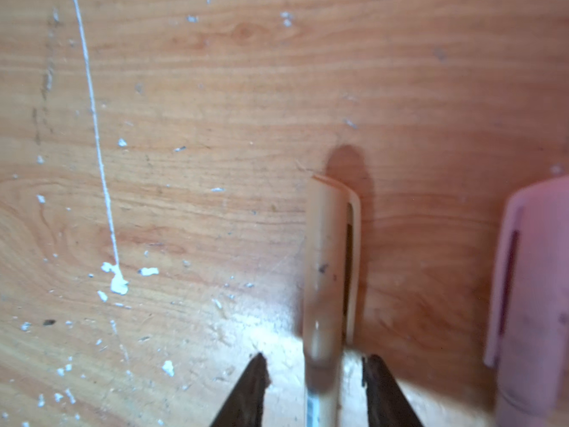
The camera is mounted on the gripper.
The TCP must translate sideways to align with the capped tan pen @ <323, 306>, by 4 millimetres right.
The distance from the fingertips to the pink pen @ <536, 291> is 68 millimetres.
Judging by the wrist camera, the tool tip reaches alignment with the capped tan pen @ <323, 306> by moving up.
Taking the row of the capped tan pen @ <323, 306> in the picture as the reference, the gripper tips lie below it.
